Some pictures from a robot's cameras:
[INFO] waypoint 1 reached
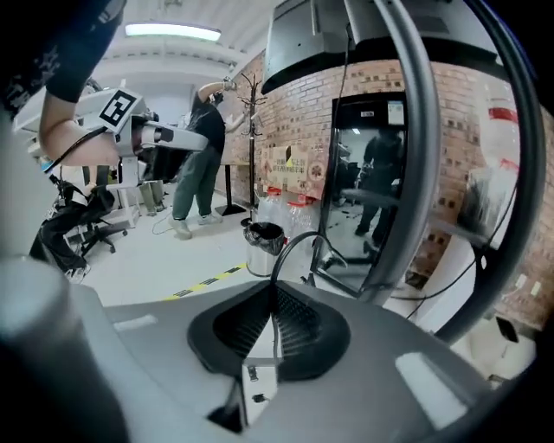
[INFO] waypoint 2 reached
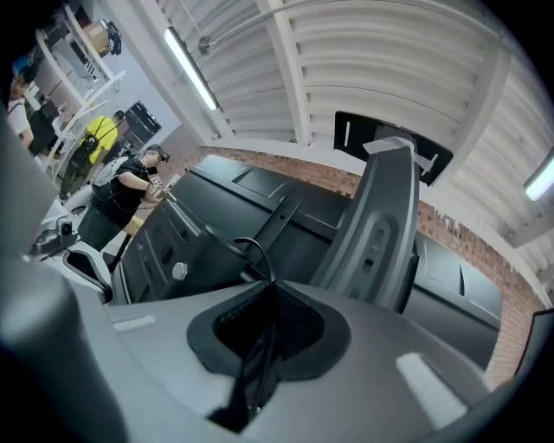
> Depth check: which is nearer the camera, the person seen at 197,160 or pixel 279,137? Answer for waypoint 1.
The person seen at 197,160.
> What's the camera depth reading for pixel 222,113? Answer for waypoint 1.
213.6 cm.
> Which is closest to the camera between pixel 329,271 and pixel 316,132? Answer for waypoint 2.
Pixel 329,271.
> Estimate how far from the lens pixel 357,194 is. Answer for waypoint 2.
12.5 cm.
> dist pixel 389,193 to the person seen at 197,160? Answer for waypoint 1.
133.9 cm.
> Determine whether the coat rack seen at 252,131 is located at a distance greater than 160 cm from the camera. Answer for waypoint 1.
No.
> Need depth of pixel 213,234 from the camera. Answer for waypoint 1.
122.0 cm.
